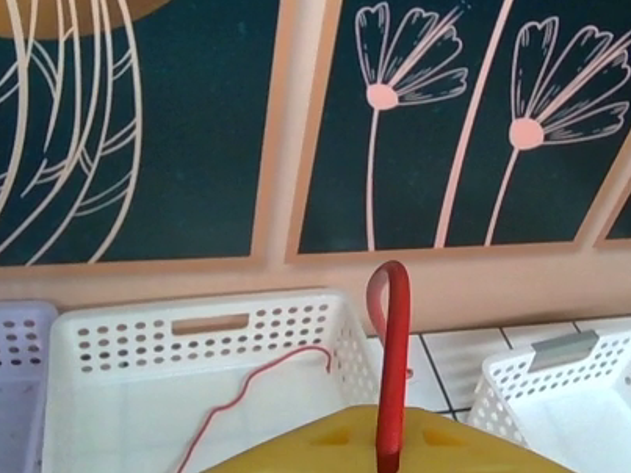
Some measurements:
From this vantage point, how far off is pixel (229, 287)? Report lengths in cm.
I'd say 58.2 centimetres.
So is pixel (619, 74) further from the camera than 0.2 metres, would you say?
yes
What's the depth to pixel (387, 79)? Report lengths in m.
It's roughly 0.473 metres from the lens.
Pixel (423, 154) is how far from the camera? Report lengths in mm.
It's 530 millimetres away.
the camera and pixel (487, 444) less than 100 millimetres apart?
yes
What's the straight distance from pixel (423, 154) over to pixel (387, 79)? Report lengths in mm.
The distance is about 85 millimetres.
